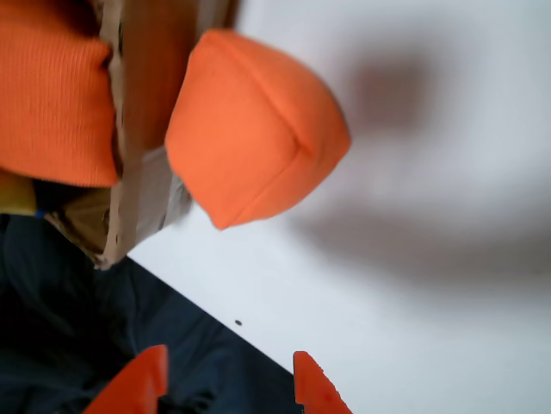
Q: What's nearer the camera in this picture, the cardboard box near (x=147, y=129) or the spot at pixel (x=263, y=126)?
A: the spot at pixel (x=263, y=126)
Q: i need the depth for the spot at pixel (x=125, y=197)
No need to be exact.
A: 5 inches
Q: How far away does the bean bag near (x=254, y=128) sit from the point where this was shot? No need to be exact.
A: 3 inches
Q: Do you think the spot at pixel (x=117, y=122) or the spot at pixel (x=493, y=261) is closer to the camera?
A: the spot at pixel (x=117, y=122)
